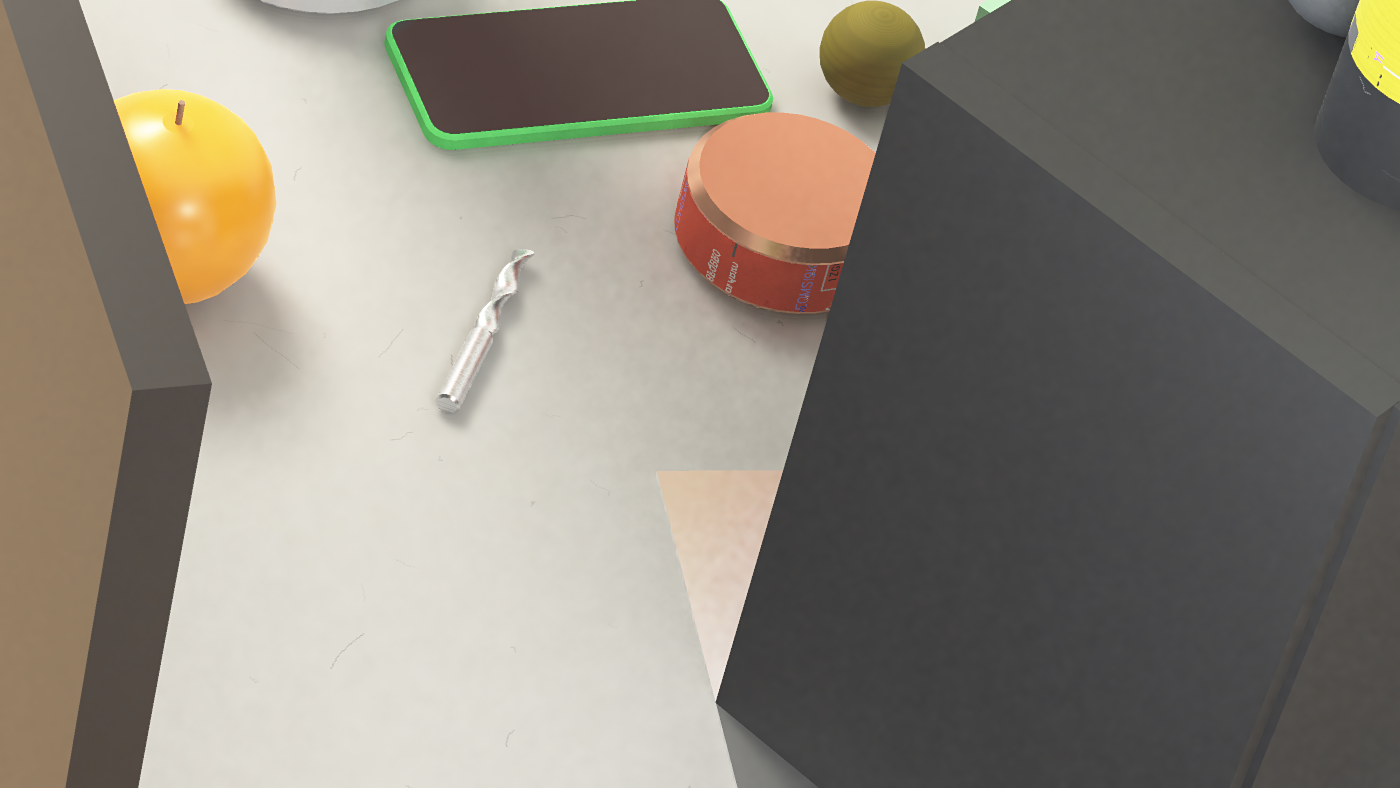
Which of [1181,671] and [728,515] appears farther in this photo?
[728,515]

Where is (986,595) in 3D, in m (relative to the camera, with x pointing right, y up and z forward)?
(0.095, -0.067, 1.776)

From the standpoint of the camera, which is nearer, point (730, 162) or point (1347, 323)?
point (1347, 323)

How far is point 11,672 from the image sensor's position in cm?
143.4

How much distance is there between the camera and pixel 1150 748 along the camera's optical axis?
175.3 centimetres

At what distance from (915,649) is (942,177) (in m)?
0.192

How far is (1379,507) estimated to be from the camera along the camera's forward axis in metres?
1.661

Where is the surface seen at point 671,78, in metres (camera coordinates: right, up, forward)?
(-0.011, 0.126, 2.129)

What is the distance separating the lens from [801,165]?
2.066m

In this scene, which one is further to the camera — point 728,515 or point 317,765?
point 728,515

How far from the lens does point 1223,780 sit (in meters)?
1.735

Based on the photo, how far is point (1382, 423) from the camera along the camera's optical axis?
5.328 feet

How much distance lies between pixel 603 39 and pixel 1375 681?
50.7 centimetres

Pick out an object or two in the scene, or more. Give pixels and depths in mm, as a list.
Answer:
- ball [868, 51]: 2122 mm

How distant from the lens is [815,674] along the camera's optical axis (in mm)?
1856

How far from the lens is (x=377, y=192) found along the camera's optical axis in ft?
6.761

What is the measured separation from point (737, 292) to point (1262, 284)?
1.412 feet

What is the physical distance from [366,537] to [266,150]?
8.10 inches
